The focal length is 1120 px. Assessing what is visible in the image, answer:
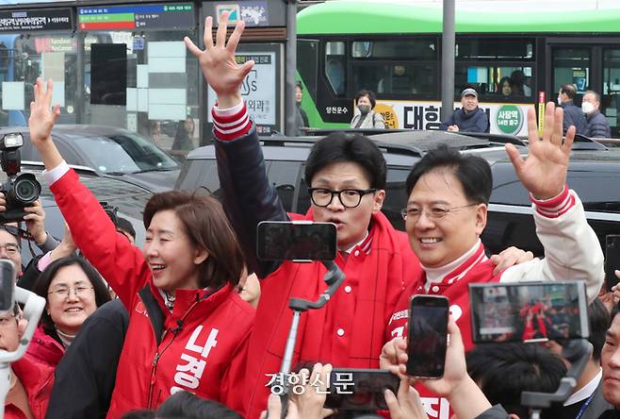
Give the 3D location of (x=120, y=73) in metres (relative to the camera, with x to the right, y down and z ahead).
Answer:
(-2.92, -2.09, 17.19)

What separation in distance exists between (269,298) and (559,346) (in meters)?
0.87

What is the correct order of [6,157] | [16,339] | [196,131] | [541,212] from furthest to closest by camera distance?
[196,131] → [6,157] → [16,339] → [541,212]

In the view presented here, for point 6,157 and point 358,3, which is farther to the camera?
point 358,3

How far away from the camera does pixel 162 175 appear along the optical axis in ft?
40.4

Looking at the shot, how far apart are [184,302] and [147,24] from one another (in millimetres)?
13224

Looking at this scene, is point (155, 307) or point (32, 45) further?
point (32, 45)

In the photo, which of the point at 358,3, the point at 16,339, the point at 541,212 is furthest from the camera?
the point at 358,3

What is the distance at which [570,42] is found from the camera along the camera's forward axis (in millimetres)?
19016

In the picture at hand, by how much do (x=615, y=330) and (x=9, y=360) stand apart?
71.4 inches

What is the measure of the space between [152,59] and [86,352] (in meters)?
13.3

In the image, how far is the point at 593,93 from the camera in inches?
627

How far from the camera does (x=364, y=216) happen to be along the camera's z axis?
345cm

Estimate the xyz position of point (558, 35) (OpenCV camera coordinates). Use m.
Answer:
(4.24, -2.97, 19.09)

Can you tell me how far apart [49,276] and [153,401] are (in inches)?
48.6

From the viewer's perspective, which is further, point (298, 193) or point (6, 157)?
point (298, 193)

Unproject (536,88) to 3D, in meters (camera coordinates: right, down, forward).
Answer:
(3.87, -2.07, 19.11)

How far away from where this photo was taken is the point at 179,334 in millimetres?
3635

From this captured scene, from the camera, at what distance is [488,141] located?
8.59 m

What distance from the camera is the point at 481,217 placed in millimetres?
3357

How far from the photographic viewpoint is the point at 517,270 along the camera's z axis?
10.7 feet

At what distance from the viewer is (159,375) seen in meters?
3.54

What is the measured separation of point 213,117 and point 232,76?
16 cm
